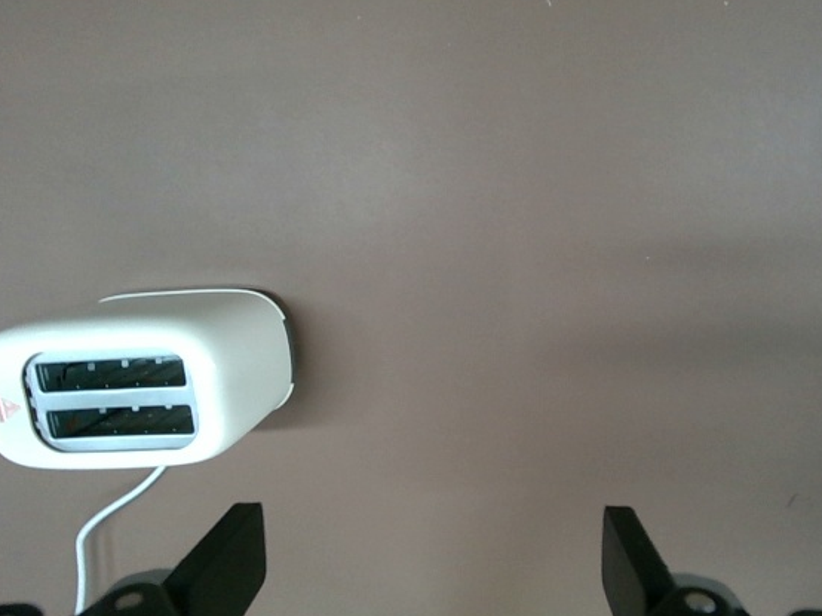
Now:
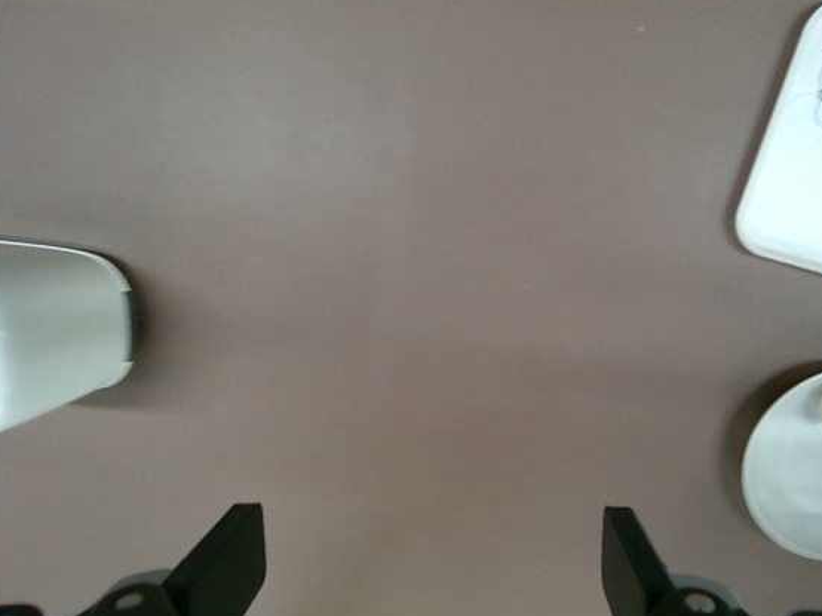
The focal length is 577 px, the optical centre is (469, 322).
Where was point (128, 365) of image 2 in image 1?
[292, 387]
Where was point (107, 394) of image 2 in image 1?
[277, 415]
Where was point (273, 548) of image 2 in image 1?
[441, 539]
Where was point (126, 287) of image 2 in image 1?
[283, 316]
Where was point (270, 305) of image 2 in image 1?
[414, 312]
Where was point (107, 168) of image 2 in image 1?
[253, 212]
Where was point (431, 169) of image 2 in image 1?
[547, 165]
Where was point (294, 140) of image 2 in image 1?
[419, 159]
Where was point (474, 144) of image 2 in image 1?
[584, 136]
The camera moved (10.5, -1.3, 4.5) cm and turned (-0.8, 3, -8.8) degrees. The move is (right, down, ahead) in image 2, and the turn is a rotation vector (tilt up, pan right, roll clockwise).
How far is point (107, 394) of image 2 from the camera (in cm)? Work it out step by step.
In image 1: (277, 415)
Lens distortion: small
With the camera's turn undone = (277, 415) rotated by (0.8, -3, 8.8) degrees = (232, 375)
Parallax in x = 232 - 107 = 125 px
Pixels from centre = 232 - 469 = -237 px
Depth = (focal length * move right - pixels from centre * move ahead) / parallax = (577 * 10.5 - (-237) * 4.5) / 125 = (6058.5 - (-1066.5)) / 125 = 7125 / 125 = 57.0 cm
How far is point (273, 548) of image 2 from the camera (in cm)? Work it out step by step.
In image 1: (441, 539)
Lens distortion: small
With the camera's turn undone = (441, 539) rotated by (0.8, -3, 8.8) degrees = (379, 522)
Parallax in x = 379 - 273 = 106 px
Pixels from centre = 379 - 469 = -90 px
Depth = (focal length * move right - pixels from centre * move ahead) / parallax = (577 * 10.5 - (-90) * 4.5) / 106 = (6058.5 - (-405)) / 106 = 6463.5 / 106 = 61.0 cm
